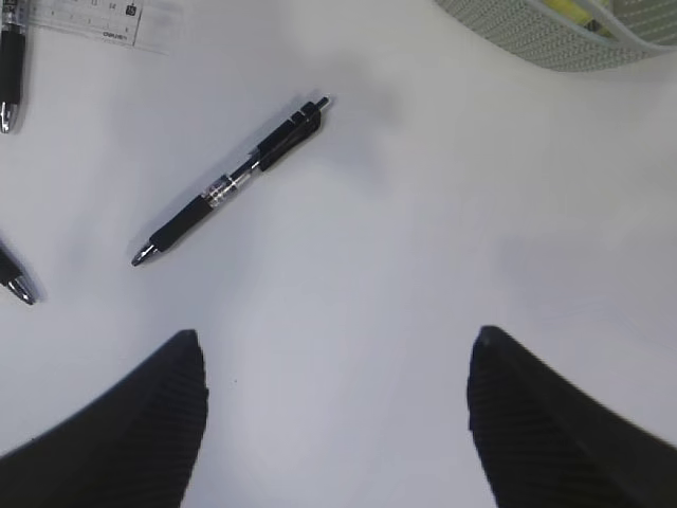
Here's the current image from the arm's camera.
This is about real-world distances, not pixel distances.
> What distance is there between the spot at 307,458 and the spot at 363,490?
4.1 centimetres
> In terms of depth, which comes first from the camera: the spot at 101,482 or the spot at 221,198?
The spot at 101,482
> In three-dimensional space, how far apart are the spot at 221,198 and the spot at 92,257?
8.0 centimetres
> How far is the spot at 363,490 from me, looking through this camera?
32.3 centimetres
